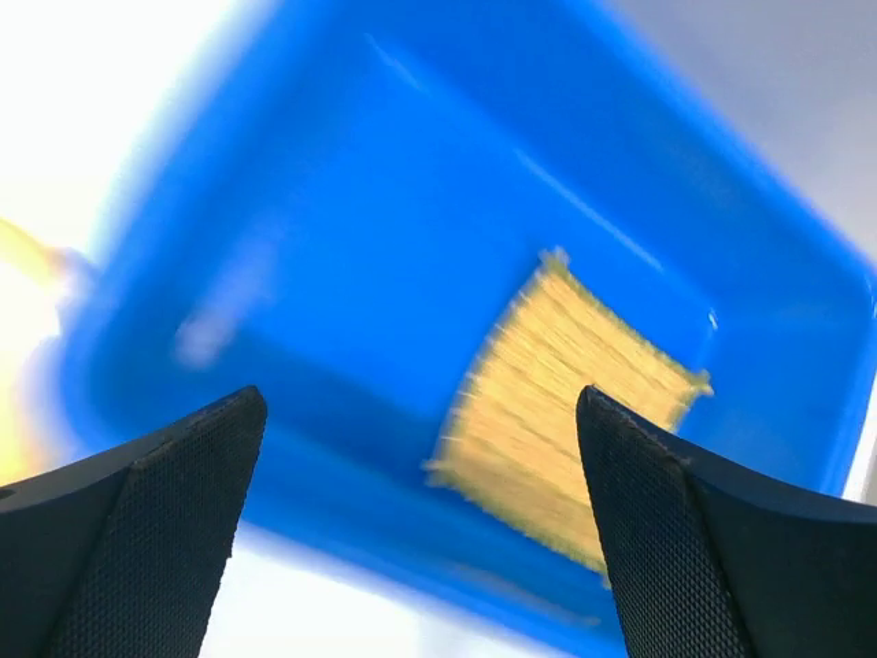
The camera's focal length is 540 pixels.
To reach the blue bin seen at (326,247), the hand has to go left.
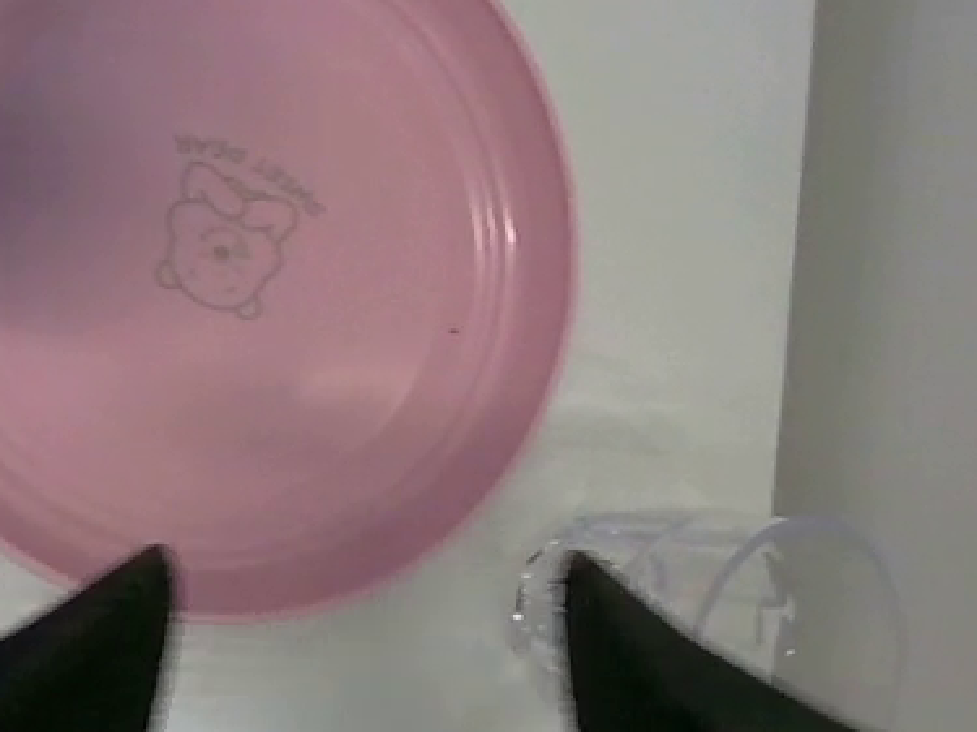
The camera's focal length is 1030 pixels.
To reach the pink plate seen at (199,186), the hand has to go left.
